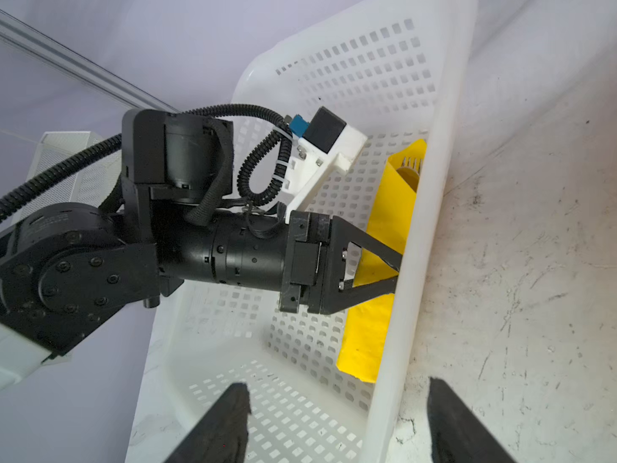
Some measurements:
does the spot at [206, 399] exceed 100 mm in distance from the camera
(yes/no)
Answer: yes
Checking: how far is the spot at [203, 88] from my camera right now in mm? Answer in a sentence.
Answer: The depth is 619 mm.
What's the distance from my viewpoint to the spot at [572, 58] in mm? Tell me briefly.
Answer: Close to 203 mm.
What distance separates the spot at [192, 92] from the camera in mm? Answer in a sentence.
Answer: I'd estimate 633 mm.
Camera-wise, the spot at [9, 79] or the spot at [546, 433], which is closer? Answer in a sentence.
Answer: The spot at [546, 433] is in front.
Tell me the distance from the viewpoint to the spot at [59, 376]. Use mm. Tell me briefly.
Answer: Depth: 549 mm.
